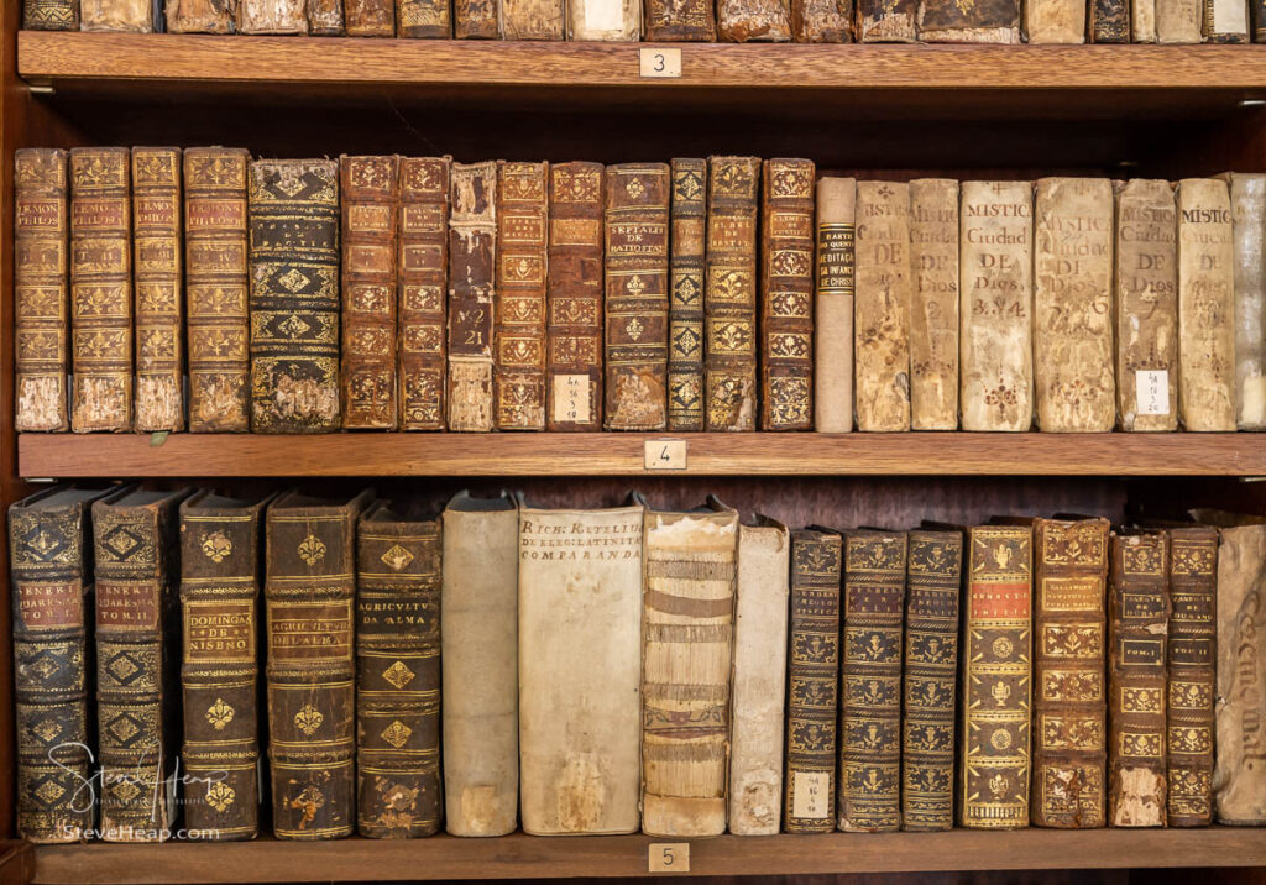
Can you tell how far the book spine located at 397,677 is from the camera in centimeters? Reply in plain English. Approximately 94.3 cm.
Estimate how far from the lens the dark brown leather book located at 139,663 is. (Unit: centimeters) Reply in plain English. Approximately 92.4 cm.
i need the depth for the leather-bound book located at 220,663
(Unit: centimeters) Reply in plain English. Somewhere near 93.0 cm.
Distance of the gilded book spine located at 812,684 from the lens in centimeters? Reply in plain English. 96.4 cm, roughly.
